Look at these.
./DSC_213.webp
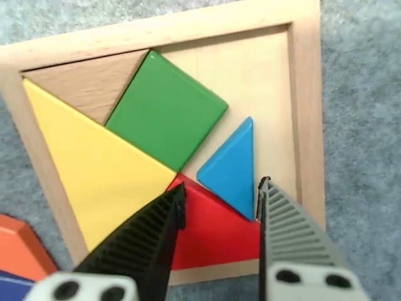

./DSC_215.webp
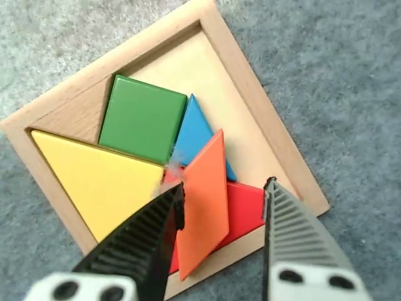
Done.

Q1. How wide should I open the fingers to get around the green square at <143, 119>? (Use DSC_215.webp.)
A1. 1.4 inches

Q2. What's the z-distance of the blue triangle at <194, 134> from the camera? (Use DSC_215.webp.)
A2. 5.4 inches

